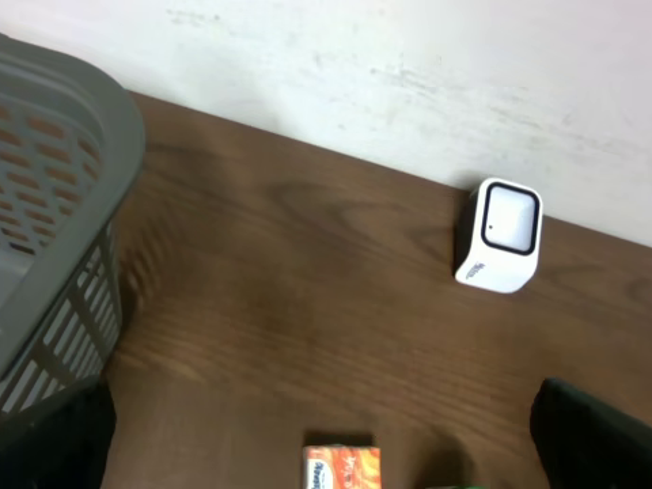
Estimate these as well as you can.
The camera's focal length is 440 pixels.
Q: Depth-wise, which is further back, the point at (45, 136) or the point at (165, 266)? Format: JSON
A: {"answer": "point at (165, 266)"}
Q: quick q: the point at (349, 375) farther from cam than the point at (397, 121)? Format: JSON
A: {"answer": false}
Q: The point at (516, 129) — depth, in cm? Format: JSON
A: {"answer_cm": 55.3}
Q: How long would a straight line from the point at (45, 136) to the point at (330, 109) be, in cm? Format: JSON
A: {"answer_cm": 36.6}
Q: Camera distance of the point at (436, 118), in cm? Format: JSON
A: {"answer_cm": 56.1}
